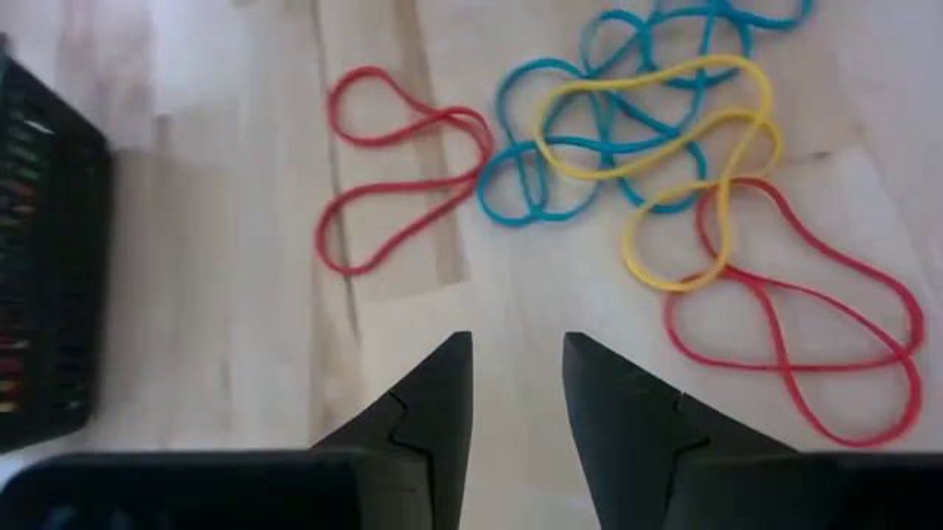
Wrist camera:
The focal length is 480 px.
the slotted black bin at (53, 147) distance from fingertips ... 20.0 cm
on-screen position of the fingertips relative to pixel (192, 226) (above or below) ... below
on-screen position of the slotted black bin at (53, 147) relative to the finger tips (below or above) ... above
